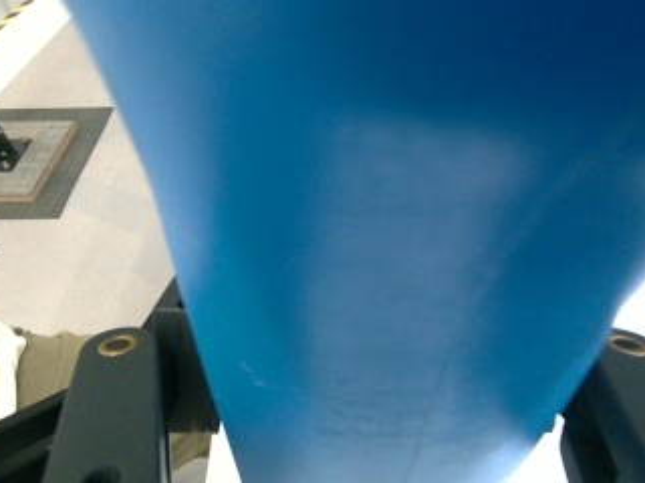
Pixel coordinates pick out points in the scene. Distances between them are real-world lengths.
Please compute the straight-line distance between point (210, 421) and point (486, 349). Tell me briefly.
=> Straight-line distance, point (210, 421) to point (486, 349): 2.0 in.
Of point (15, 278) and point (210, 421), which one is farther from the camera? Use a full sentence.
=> Comparing point (210, 421) with point (15, 278), the object at greater depth is point (15, 278).
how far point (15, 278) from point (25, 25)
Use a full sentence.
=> The vector from point (15, 278) to point (25, 25) has a length of 63.5 in.
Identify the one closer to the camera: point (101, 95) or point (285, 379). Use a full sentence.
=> Point (101, 95) and point (285, 379) differ in depth, and the closer of them is point (285, 379).
